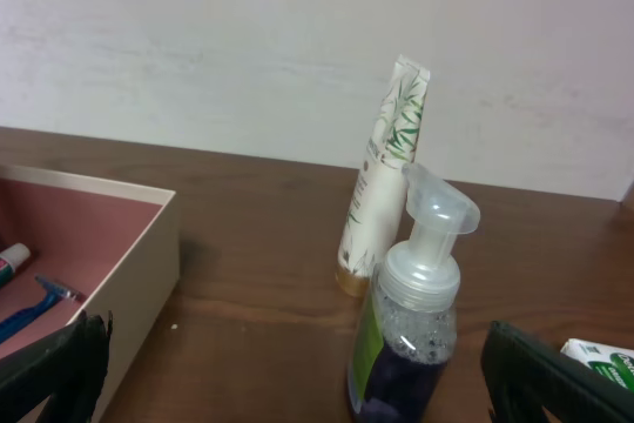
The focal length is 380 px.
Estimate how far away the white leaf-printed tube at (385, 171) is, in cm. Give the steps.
Physical span ~ 20.5 cm
Edge pixels: (353, 295), (414, 62)
Apparent span = sqrt((414 - 353)**2 + (295 - 62)**2) = 241 px
Distance = focal length * physical span / apparent span = 380 * 20.5 / 241 = 32.3 cm
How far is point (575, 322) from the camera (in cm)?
35.9
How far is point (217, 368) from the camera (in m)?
0.278
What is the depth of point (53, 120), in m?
0.590
